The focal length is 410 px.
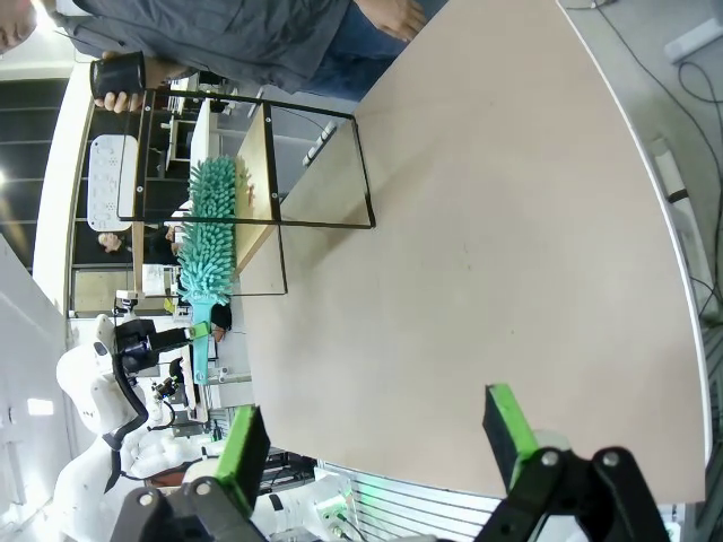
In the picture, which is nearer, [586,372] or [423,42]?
[586,372]

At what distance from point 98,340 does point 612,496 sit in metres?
0.677

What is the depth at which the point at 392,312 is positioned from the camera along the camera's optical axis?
57.6cm

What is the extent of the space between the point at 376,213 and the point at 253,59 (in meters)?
0.341

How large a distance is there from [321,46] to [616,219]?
0.543 meters

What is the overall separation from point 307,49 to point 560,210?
0.502m

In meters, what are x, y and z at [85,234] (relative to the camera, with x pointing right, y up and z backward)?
(-2.991, 0.550, -3.877)

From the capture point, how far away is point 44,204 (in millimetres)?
3576

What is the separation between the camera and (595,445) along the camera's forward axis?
30.3 cm

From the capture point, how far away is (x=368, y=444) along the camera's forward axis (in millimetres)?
643

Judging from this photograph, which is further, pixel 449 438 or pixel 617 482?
pixel 449 438

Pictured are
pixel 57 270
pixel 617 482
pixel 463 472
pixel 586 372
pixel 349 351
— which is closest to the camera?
pixel 617 482

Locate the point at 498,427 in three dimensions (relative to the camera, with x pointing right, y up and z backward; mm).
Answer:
(44, -44, -117)

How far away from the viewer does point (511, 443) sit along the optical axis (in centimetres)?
10.5

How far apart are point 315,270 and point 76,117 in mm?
4710

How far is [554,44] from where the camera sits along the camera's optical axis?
1.034 ft

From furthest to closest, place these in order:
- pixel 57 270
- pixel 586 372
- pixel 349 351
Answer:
1. pixel 57 270
2. pixel 349 351
3. pixel 586 372

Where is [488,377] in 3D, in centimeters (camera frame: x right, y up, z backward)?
(14.3, -10.1, -42.0)

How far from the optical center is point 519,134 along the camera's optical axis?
369 millimetres

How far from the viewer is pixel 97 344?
568 millimetres

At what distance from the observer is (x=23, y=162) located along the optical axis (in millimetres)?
3454

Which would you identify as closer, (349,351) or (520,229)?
(520,229)

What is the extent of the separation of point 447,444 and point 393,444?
12.7 centimetres
